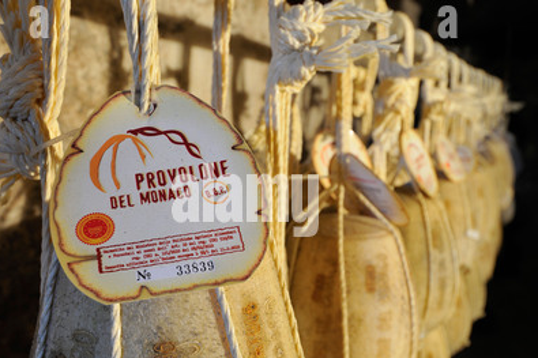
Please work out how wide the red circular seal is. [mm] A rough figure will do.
around 15 millimeters
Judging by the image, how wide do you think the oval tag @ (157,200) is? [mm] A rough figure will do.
around 83 millimeters
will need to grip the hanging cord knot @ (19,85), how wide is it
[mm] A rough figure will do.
around 19 millimeters
